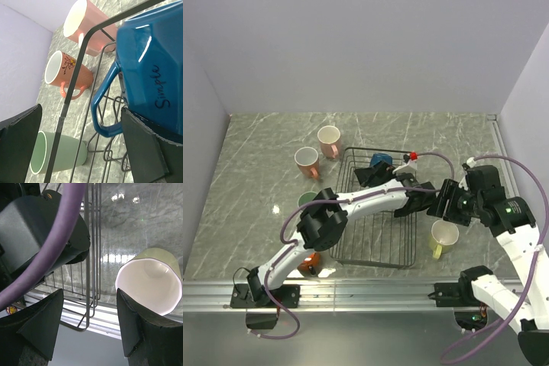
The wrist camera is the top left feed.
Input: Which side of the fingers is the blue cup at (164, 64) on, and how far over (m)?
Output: 0.058m to the right.
